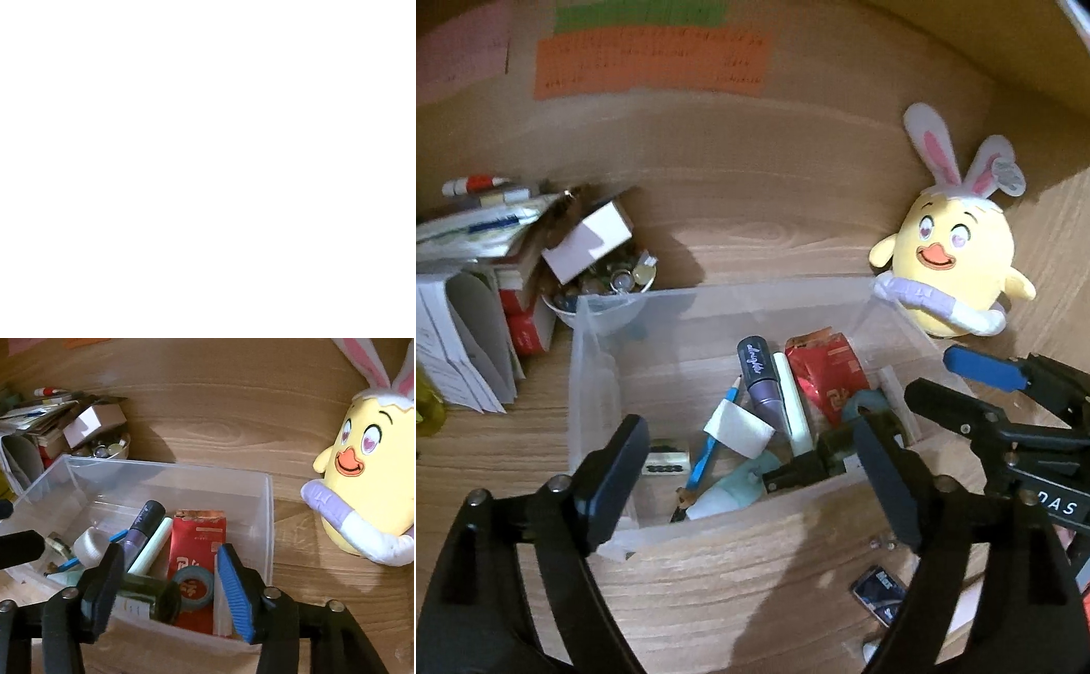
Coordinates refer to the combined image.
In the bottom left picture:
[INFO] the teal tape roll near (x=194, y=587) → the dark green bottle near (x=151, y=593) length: 2.1 inches
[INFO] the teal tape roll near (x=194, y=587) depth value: 7.5 inches
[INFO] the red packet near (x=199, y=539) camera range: 8.7 inches
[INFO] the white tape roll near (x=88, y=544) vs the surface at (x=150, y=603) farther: The white tape roll near (x=88, y=544)
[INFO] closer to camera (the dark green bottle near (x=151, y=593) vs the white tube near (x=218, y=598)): The dark green bottle
